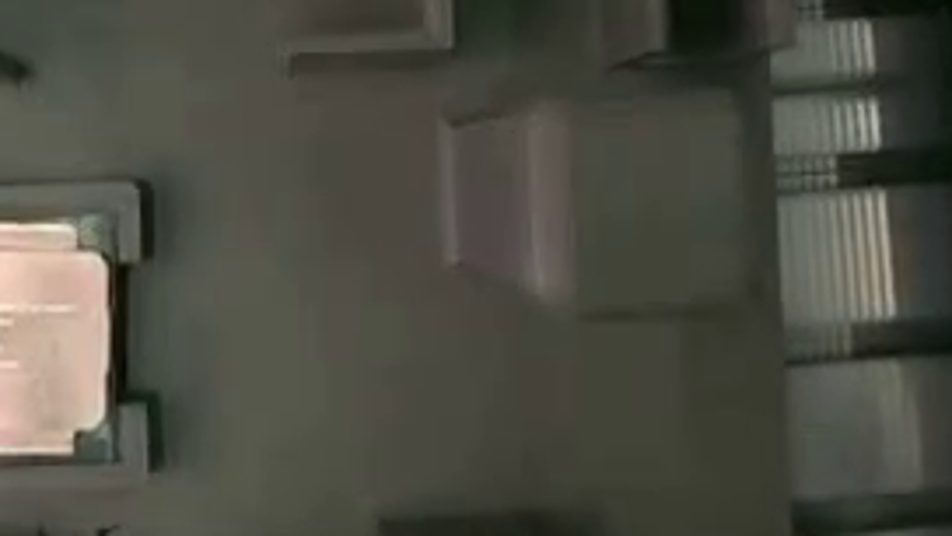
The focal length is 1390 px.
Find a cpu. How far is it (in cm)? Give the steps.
Pixel: (8, 338)
Endpoints: (8, 222), (8, 457)
Apparent size = 457 - 222 = 235 px
Physical size: about 5.0 cm
Depth = focal length * physical size / apparent size = 1390 * 5.0 / 235 = 29.6 cm
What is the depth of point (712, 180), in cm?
17.4
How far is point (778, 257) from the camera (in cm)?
32.0
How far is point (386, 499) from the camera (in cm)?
31.1
